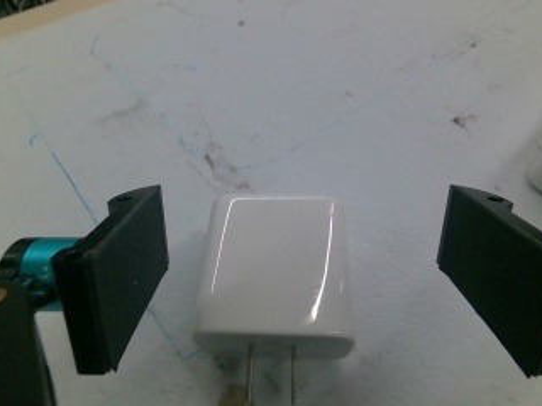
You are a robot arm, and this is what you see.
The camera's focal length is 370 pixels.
At what distance from the camera does the white charger seen at (278,271) appear? Reply in plain English.
In this image, the depth of the white charger seen at (278,271) is roughly 118 millimetres.
What is the distance between the camera and point (231,381)? Reply in plain English.
The distance from the camera to point (231,381) is 120 millimetres.
what depth is point (12,100) at
Reply in plain English.
Measured from the camera, point (12,100) is 209 millimetres away.
Please estimate how far the white charger seen at (278,271) lies from point (12,100). Reply in plain English.
Measured point to point, the white charger seen at (278,271) and point (12,100) are 194 millimetres apart.
If I'm looking through this camera, how far away is point (87,176)? Reply in plain English.
Point (87,176) is at a depth of 174 millimetres.
How much is the distance from point (314,164) to point (143,234)? Reply in plain English.
The real-world distance between point (314,164) and point (143,234) is approximately 102 millimetres.
Looking at this photo, would you say point (143,234) is nearer to the camera than point (165,41)? Answer yes or no.
yes
Which is the closer of the two, point (332,19) or point (314,164)? Reply in plain English.
Comparing point (332,19) and point (314,164), the smaller distance from the camera belongs to point (314,164).
